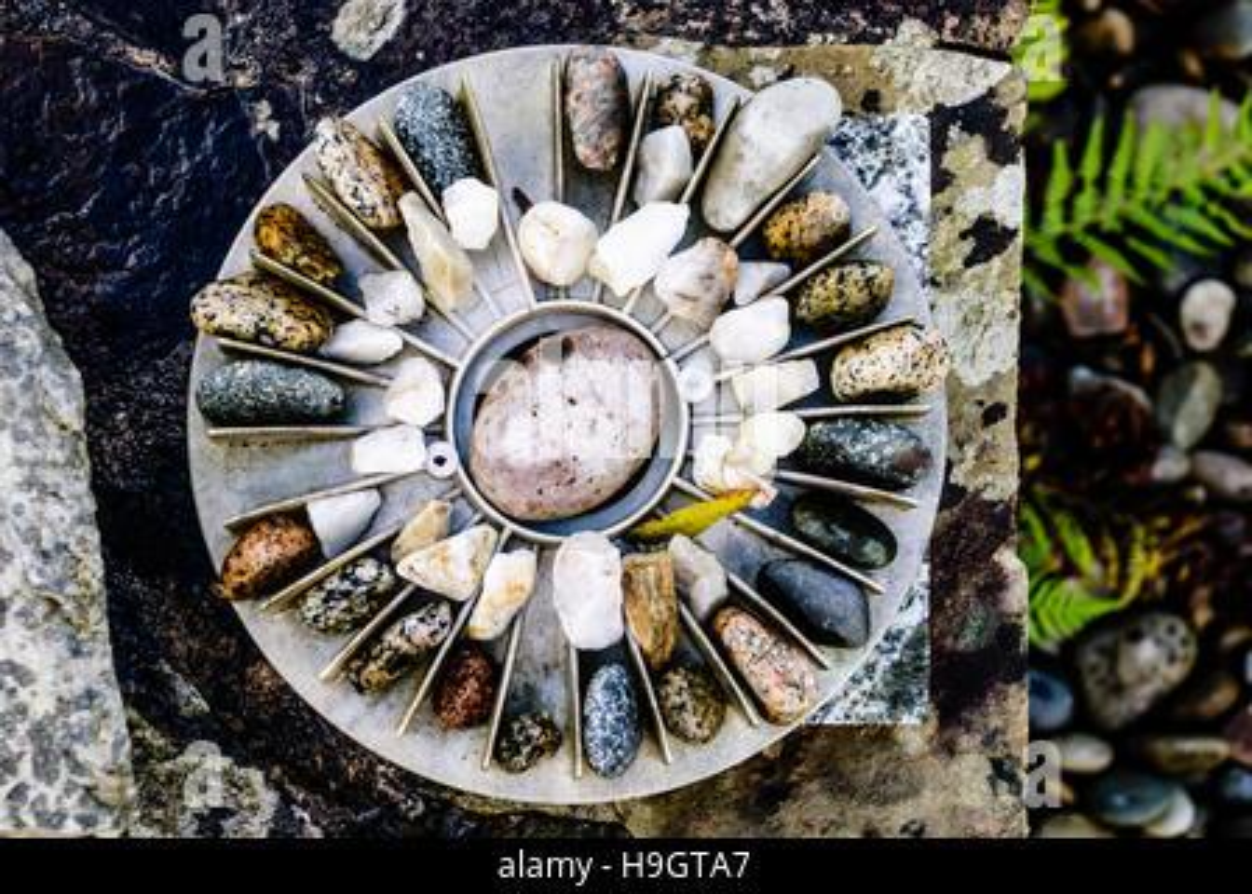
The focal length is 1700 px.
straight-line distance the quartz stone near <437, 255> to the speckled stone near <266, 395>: 93 mm.
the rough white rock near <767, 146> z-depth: 733 mm.
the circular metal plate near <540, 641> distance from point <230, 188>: 265 mm.
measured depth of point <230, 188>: 810 mm.
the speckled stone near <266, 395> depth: 713 mm.
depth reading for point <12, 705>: 744 mm.
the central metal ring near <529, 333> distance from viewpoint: 753 mm.
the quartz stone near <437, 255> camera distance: 721 mm.
